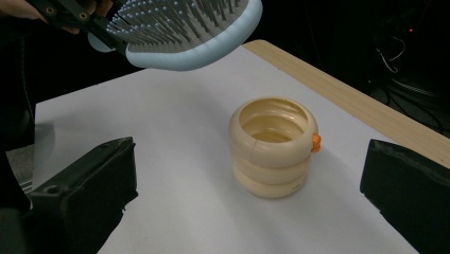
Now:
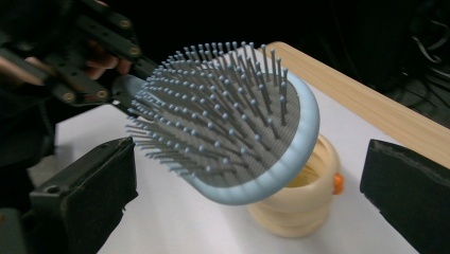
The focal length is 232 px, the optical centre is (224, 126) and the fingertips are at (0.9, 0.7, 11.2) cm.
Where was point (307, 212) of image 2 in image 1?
[287, 168]
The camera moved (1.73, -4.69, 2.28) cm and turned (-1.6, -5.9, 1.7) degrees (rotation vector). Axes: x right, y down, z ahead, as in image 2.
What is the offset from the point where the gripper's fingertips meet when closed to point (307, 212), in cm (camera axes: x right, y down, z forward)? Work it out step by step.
Same point in image 1: (287, 168)
Lens distortion: small
With the camera's turn undone = (287, 168) rotated by (1.6, 5.9, -1.7) degrees = (314, 160)
Disparity in y = 160 − 212 = -52 px
Pixels from centre = 160 − 126 = 34 px
Depth = (focal length × move down − pixels from centre × move ahead) / disparity = (232 × (-4.69) − 34 × 2.28) / (-52) = (-1088.08 − 77.52) / (-52) = -1165.6 / (-52) = 22.4 cm
Right of the camera = (x − centre x) × depth / focal length = (307 − 224) × 22.4 / 232 = 8.0 cm
Down from the camera = (y − centre y) × depth / focal length = (212 − 126) × 22.4 / 232 = 8.3 cm
Offset = (right, down, depth) − fingertips = (8.0, 8.3, 22.4) − (0.9, 0.7, 11.2) = (7.1, 7.6, 11.2) cm
Between the fingers? no
